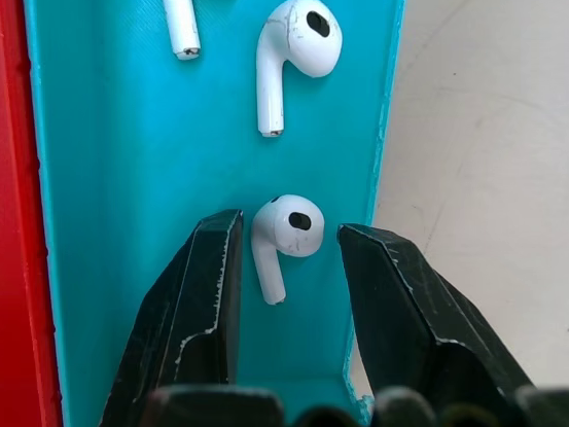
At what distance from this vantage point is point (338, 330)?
123mm

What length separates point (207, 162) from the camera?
0.102 meters

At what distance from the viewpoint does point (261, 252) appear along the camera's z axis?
4.22 inches

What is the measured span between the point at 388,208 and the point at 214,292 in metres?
0.064

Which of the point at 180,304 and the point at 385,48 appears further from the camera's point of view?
the point at 385,48

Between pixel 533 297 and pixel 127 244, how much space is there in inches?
5.05

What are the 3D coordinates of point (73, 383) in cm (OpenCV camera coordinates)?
(-4.4, 3.6, 8.2)

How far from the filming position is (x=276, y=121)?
9.8 centimetres

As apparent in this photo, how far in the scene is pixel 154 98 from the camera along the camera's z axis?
0.095 metres

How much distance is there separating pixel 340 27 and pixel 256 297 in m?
0.074

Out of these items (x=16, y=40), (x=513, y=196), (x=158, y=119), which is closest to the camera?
(x=16, y=40)

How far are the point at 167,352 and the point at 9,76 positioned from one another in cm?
5.2

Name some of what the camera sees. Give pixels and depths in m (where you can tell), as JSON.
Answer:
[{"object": "flat red-and-blue plastic tray", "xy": [94, 169]}, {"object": "tiny glossy white earbud", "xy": [286, 230], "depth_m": 0.099}]

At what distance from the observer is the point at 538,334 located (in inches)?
5.56

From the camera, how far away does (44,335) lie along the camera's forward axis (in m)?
0.076

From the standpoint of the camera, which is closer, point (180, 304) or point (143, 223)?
point (180, 304)

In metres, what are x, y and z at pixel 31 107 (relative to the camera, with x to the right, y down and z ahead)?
(-0.044, -0.018, 0.067)

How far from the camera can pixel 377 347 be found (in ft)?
0.262
